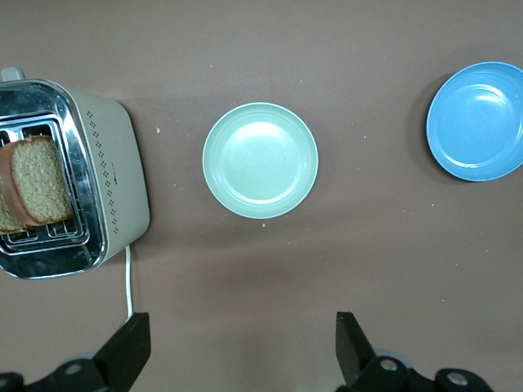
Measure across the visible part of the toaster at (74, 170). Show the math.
True span ≈ 23.9 cm
Edges: (74, 89), (74, 273)
Apparent span = 273 - 89 = 184 px
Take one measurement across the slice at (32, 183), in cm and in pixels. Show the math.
True span ≈ 10.0 cm
Edges: (21, 140), (43, 224)
Apparent span = sqrt((43 - 21)^2 + (224 - 140)^2) = 87 px
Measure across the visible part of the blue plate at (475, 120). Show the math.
True span ≈ 19.3 cm
Edges: (474, 64), (474, 180)
Apparent span = 180 - 64 = 116 px
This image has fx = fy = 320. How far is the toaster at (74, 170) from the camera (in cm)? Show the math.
Depth = focal length * true span / apparent span = 320 * 23.9 / 184 = 41.6 cm
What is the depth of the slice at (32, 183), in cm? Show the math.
Depth = focal length * true span / apparent span = 320 * 10.0 / 87 = 36.8 cm
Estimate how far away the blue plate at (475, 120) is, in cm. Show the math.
Depth = focal length * true span / apparent span = 320 * 19.3 / 116 = 53.2 cm
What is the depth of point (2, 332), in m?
0.623
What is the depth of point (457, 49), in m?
0.531
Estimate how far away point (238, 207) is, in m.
0.566
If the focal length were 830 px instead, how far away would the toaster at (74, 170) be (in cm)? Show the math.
Depth = focal length * true span / apparent span = 830 * 23.9 / 184 = 107.8 cm
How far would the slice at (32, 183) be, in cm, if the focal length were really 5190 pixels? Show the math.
Depth = focal length * true span / apparent span = 5190 * 10.0 / 87 = 596.6 cm
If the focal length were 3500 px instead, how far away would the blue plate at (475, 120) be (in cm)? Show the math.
Depth = focal length * true span / apparent span = 3500 * 19.3 / 116 = 582.3 cm
